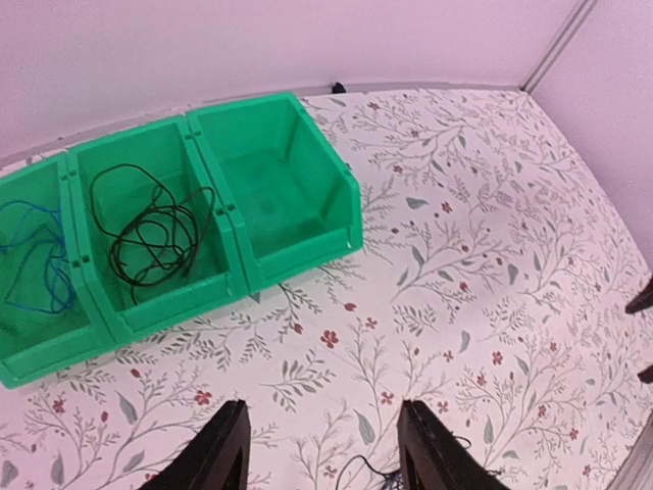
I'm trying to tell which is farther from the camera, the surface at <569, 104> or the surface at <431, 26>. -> The surface at <569, 104> lies farther out.
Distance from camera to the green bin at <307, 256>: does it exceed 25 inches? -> no
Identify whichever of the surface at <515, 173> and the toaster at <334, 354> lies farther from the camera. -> There isn't a toaster in this view.
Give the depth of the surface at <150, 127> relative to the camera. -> Roughly 11.4 inches.
